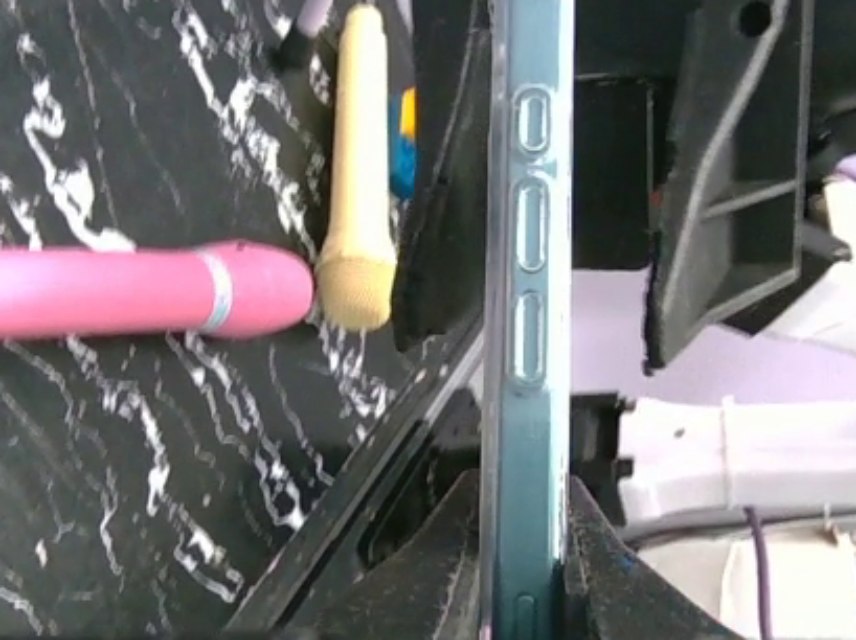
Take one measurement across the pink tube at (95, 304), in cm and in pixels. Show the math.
True span ~ 3.2 cm
Edge pixels: (95, 252), (96, 334)
Apparent span = sqrt((96 - 95)**2 + (334 - 252)**2) = 82 px
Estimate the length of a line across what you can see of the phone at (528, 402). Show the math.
True span ~ 1.1 cm
Edge pixels: (484, 402), (567, 403)
Apparent span = sqrt((567 - 484)**2 + (403 - 402)**2) = 83 px
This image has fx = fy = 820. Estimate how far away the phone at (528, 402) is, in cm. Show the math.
Distance from the camera = focal length * true span / apparent span = 820 * 1.1 / 83 = 10.9 cm
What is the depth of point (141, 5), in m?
0.397
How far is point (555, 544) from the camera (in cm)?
10.3
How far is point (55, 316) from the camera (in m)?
0.297
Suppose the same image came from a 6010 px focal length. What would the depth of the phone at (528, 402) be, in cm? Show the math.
Distance from the camera = focal length * true span / apparent span = 6010 * 1.1 / 83 = 79.7 cm
